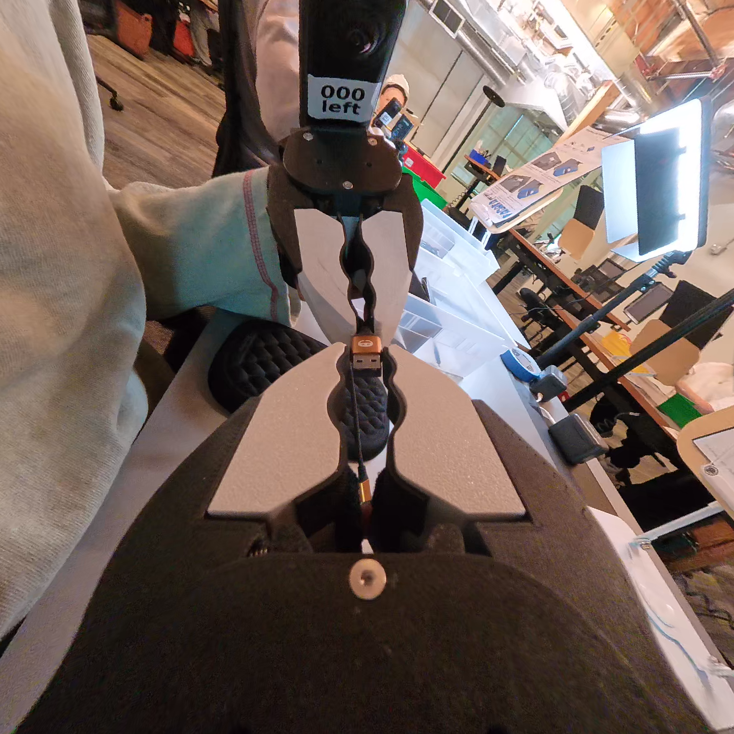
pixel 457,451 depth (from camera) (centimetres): 7.8
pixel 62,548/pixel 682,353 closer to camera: pixel 62,548
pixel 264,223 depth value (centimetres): 27.7
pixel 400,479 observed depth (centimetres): 7.1
